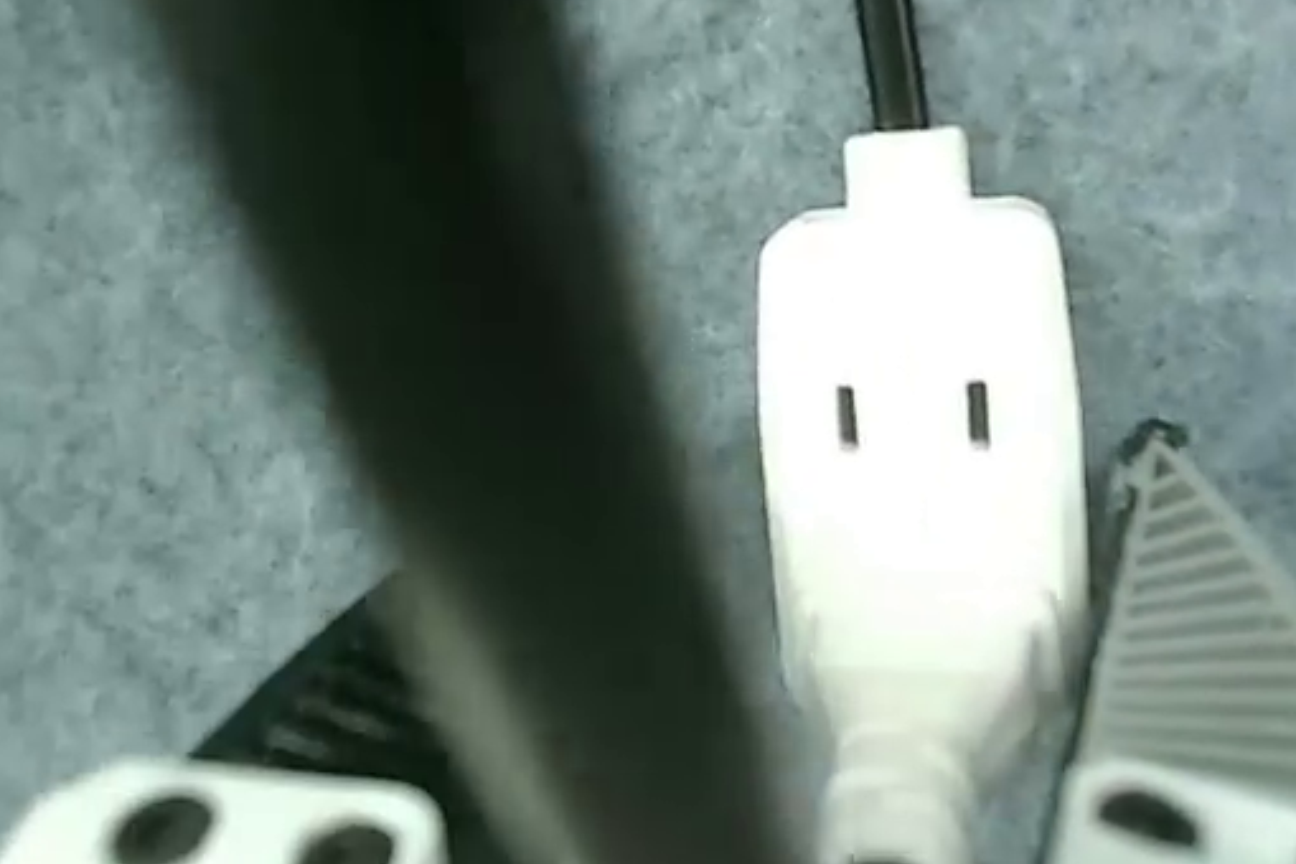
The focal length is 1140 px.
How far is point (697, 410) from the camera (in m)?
0.13
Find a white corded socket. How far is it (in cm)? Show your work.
Pixel: (921, 397)
Opposite edges: (771, 524), (1082, 499)
Size in pixels = sqrt((1082 - 771)**2 + (524 - 499)**2) = 312 px
True size ~ 2.8 cm
Distance from the camera = focal length * true size / size in pixels = 1140 * 2.8 / 312 = 10.2 cm
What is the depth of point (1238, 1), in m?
0.11
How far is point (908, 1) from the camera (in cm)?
11.2
